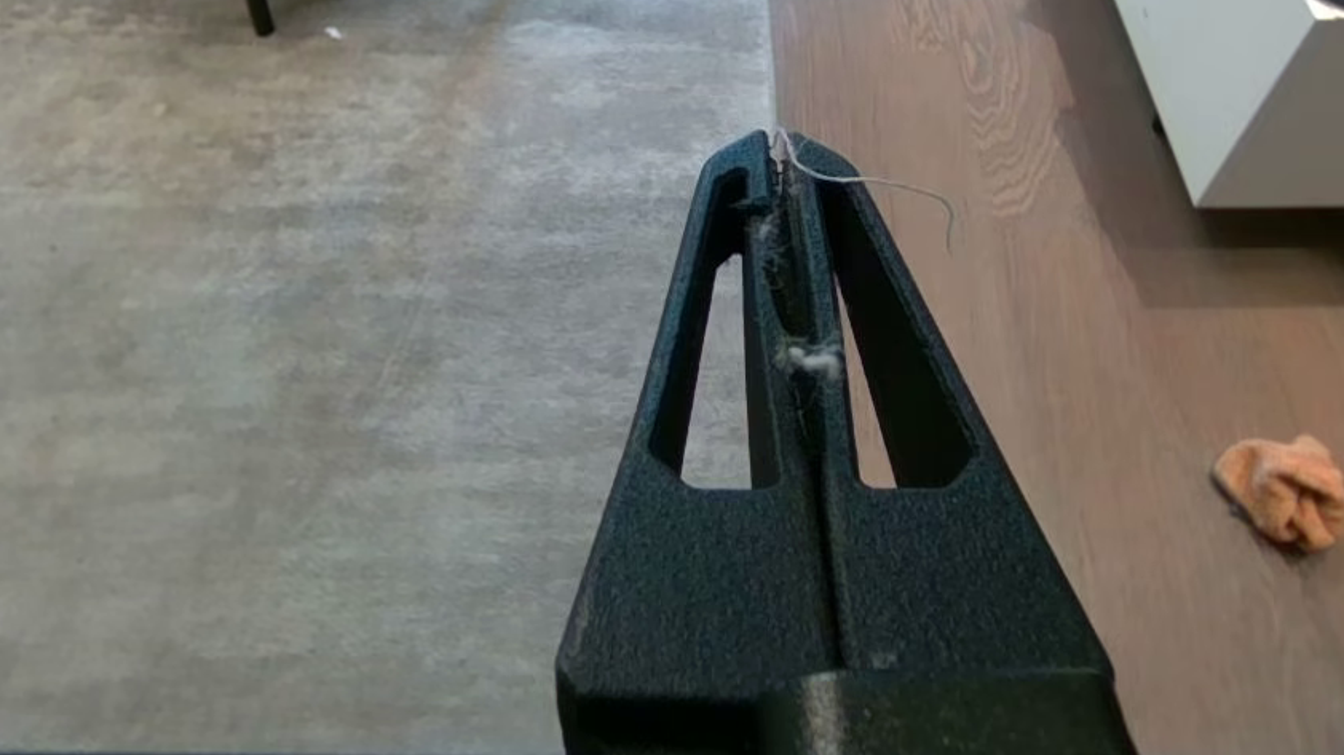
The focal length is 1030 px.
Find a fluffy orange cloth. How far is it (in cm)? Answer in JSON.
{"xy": [1279, 478], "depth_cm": 105.3}
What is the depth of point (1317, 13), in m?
0.982
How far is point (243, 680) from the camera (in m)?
0.998
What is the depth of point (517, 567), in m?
1.061
